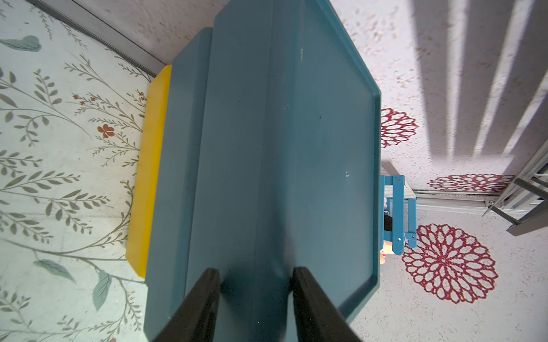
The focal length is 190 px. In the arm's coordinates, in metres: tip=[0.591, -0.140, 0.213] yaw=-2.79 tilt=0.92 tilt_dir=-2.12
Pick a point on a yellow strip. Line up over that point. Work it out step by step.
Yellow strip: pixel (148, 177)
Where the gripper would land: (261, 277)
Error right in the image ≈ -0.013 m
Error up in the image ≈ 0.048 m
Image right, in the arm's axes = (cos(yaw), sin(yaw)) = (cos(-2.79), sin(-2.79)) = (-0.939, -0.344)
Image up, in the arm's axes = (-sin(yaw), cos(yaw)) = (0.344, -0.939)
Move = error right × image right + error up × image up = -0.013 × (-0.939, -0.344) + 0.048 × (0.344, -0.939) = (0.029, -0.041) m
Goal = tip + move = (0.591, -0.140) + (0.029, -0.041) = (0.620, -0.181) m
Distance to move = √(0.029² + (-0.041)²) = 0.050 m
Lined up to begin with (within 0.02 m)? 0.050 ≥ 0.02, so no
